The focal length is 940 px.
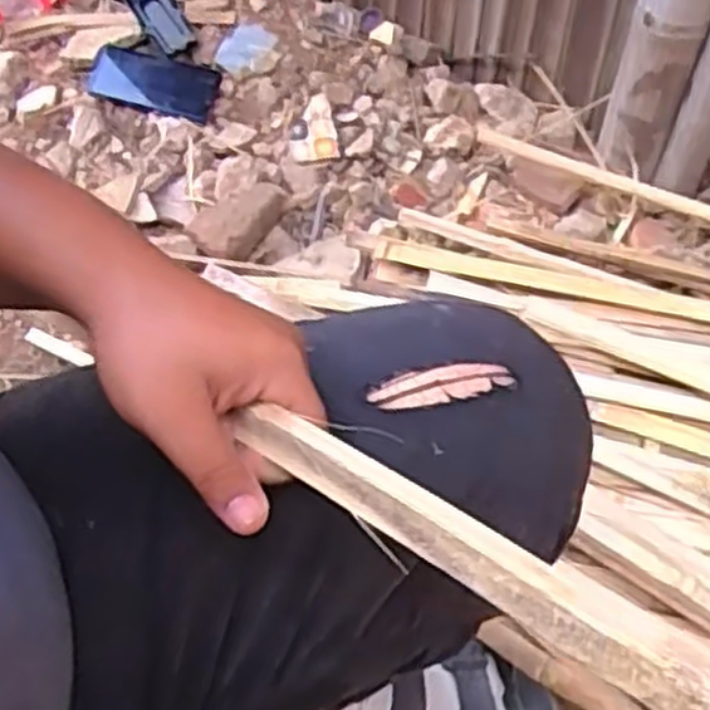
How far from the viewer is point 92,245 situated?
40.9cm

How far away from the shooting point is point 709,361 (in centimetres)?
89.3

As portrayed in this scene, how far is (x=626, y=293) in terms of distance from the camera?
3.074 ft

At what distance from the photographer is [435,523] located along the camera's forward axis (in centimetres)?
35.4

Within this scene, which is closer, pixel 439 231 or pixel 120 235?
pixel 120 235

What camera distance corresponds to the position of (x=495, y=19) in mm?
1123

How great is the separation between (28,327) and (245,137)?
331mm

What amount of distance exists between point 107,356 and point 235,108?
78.9cm

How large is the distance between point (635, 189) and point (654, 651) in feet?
2.535

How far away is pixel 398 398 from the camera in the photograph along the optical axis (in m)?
0.440

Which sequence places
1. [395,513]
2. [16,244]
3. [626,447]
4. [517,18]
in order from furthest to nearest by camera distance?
[517,18], [626,447], [16,244], [395,513]

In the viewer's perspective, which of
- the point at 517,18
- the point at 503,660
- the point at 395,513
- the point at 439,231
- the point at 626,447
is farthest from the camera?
the point at 517,18

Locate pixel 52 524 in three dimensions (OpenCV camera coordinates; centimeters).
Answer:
(-14.3, 8.0, 44.6)

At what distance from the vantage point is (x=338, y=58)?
45.57 inches

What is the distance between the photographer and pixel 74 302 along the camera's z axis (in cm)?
41.5

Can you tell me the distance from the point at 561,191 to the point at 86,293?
767mm

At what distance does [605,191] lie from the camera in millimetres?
1047

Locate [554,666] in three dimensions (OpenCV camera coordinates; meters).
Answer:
(0.160, 0.249, 0.754)

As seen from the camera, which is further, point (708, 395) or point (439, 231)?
point (439, 231)

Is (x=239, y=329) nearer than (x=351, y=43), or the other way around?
(x=239, y=329)

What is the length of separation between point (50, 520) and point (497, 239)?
653mm

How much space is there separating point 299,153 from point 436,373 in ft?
2.324

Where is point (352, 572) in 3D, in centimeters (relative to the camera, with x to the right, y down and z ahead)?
(-0.1, 10.2, 44.1)
